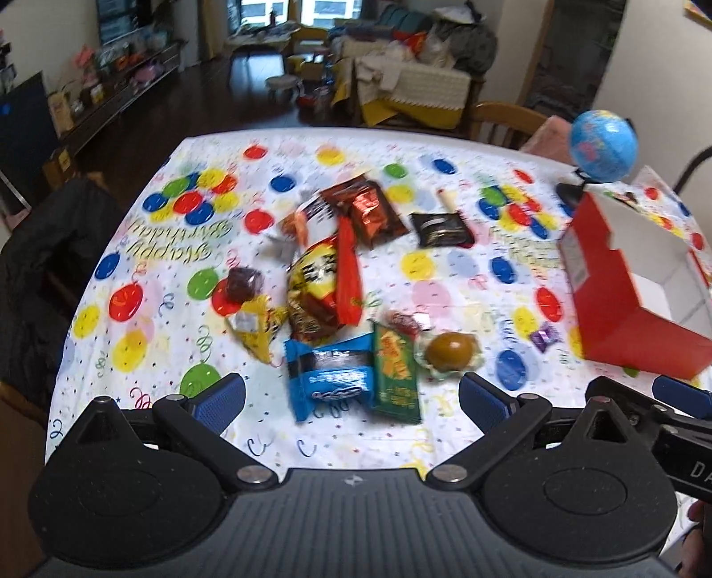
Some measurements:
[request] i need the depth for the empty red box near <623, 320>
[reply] 0.264 meters
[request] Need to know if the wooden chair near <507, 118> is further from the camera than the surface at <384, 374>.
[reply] Yes
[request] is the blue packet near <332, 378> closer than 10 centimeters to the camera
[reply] No
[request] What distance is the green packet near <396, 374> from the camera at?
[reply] 0.271 meters
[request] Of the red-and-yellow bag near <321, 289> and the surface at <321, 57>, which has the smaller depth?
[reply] The red-and-yellow bag near <321, 289>
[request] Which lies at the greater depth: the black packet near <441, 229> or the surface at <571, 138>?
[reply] The surface at <571, 138>
